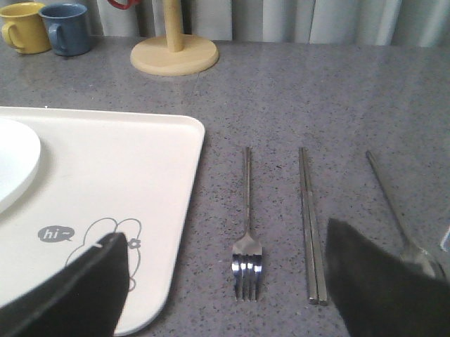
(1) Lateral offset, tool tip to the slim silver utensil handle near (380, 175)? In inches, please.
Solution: right by 6.3
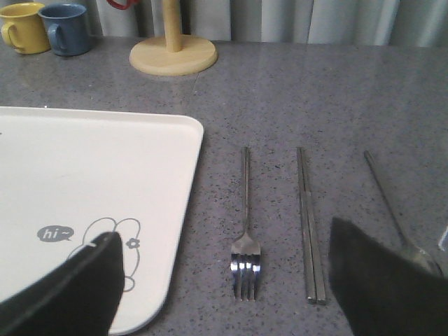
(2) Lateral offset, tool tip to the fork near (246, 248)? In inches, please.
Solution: right by 0.7
